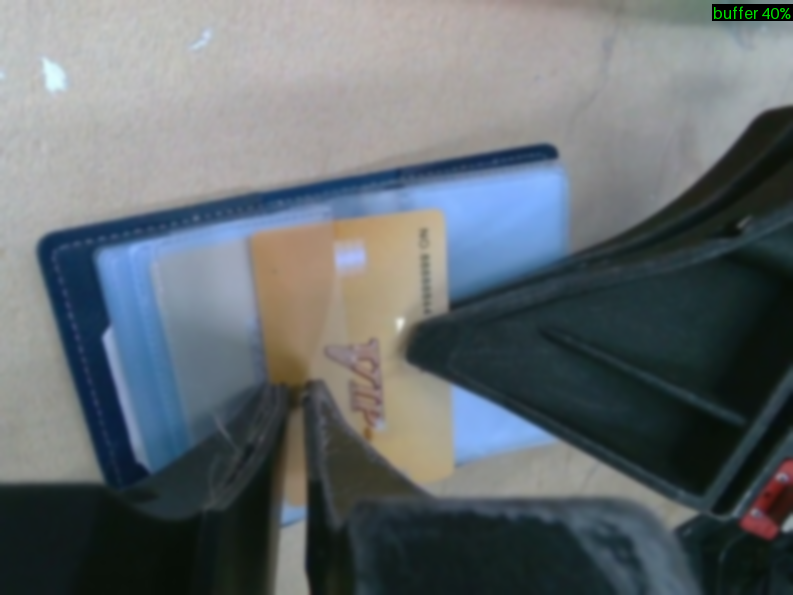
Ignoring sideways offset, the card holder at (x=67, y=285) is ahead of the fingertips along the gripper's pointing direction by 0.009 m.
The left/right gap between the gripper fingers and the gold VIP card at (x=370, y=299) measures 0.022 m to the right.
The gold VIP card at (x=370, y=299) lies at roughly 0.150 m from the camera.
